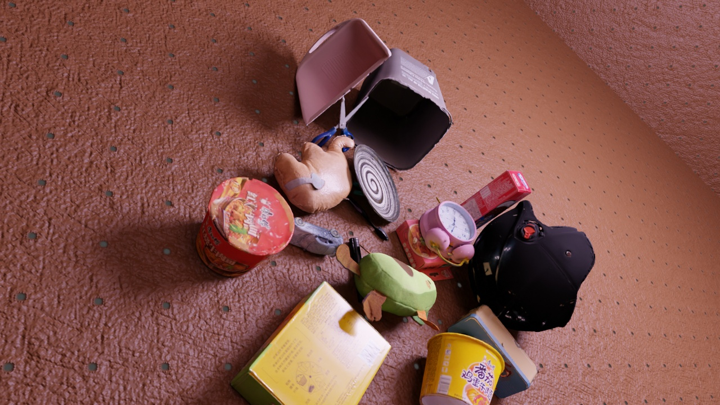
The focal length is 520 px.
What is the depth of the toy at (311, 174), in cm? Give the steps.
Edges: (273, 173), (351, 173)
True size ≈ 15.3 cm
Size in the image = 351 − 273 = 78 px
Distance = focal length × true size ÷ size in the image = 520 × 15.3 ÷ 78 = 102.0 cm
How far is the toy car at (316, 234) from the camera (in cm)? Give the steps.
Edges: (294, 226), (343, 242)
True size ≈ 9.2 cm
Size in the image = √((343 − 294)² + (242 − 226)²) = 52 px
Distance = focal length × true size ÷ size in the image = 520 × 9.2 ÷ 52 = 92.0 cm
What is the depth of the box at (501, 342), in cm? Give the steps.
Edges: (467, 314), (524, 390)
True size ≈ 18.4 cm
Size in the image = √((524 − 467)² + (390 − 314)²) = 95 px
Distance = focal length × true size ÷ size in the image = 520 × 18.4 ÷ 95 = 100.7 cm
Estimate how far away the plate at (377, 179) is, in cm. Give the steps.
Edges: (360, 144), (392, 222)
True size ≈ 17.8 cm
Size in the image = √((392 − 360)² + (222 − 144)²) = 84 px
Distance = focal length × true size ÷ size in the image = 520 × 17.8 ÷ 84 = 110.2 cm
